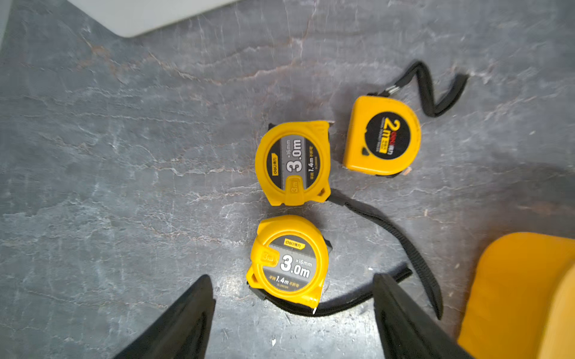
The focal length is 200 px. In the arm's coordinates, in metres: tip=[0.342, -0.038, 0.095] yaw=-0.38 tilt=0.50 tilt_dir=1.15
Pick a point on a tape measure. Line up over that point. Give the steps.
Tape measure: at (288, 269)
Where the gripper would land: (289, 248)
Gap right in the image ≈ 0.000 m
Gap up in the image ≈ -0.015 m
Image right, in the arm's axes = (cos(yaw), sin(yaw)) = (cos(-0.38), sin(-0.38)) = (0.929, -0.371)
Image up, in the arm's axes = (-sin(yaw), cos(yaw)) = (0.371, 0.929)
Move = gap right · image right + gap up · image up = 0.000 · (0.929, -0.371) + (-0.015) · (0.371, 0.929) = (-0.006, -0.014) m
New position = tip + move = (0.342, -0.038) + (-0.006, -0.014) = (0.336, -0.052) m
Distance to move = √((-0.006)² + (-0.014)²) = 0.015 m
Lined up before the move (within 0.02 m)? 0.015 < 0.02, so yes
